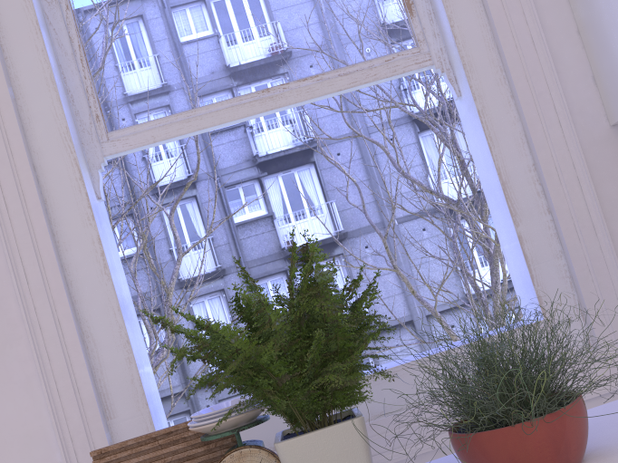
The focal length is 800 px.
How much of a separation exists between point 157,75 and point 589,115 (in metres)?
1.15

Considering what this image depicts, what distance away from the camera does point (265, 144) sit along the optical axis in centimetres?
545

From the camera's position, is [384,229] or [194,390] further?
[384,229]

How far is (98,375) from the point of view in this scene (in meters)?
2.01

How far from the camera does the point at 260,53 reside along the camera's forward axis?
87.6 inches

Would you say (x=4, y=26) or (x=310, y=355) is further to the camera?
(x=4, y=26)

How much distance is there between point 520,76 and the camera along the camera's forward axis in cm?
208

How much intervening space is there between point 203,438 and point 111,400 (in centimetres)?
55

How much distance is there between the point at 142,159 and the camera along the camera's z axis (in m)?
5.43

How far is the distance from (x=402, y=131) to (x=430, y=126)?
5.65 feet

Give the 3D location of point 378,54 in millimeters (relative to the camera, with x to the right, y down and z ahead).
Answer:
(193, -488, 2232)

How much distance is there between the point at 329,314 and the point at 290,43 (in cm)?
105

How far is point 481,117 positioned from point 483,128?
0.10 ft

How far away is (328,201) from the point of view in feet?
17.8

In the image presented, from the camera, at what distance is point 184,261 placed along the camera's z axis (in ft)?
17.6

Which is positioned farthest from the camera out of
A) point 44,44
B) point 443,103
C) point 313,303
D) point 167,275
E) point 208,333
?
point 167,275

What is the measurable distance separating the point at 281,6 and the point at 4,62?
735mm

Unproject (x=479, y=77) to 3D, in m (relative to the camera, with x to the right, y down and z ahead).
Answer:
(0.45, -0.41, 2.11)

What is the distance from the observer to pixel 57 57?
220 cm

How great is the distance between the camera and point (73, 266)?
2.04 metres

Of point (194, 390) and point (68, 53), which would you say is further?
point (68, 53)

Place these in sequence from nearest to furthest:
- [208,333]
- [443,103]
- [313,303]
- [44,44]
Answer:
1. [313,303]
2. [208,333]
3. [44,44]
4. [443,103]

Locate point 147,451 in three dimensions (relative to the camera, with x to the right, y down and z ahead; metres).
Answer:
(-0.33, 0.45, 1.65)
